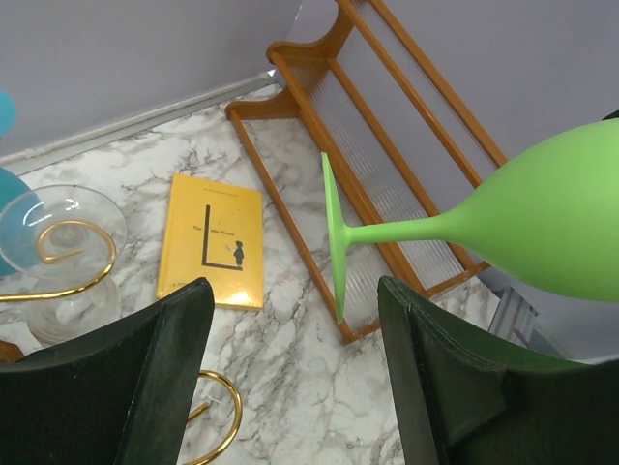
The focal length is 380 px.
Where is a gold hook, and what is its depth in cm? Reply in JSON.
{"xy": [48, 259], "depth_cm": 22.4}
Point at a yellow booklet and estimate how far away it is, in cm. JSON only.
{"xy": [214, 225], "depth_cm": 58.7}
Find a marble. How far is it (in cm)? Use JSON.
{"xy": [316, 394], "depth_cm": 53.5}
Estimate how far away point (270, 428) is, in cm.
48.5
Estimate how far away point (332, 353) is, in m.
0.579
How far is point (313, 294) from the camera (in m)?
0.621
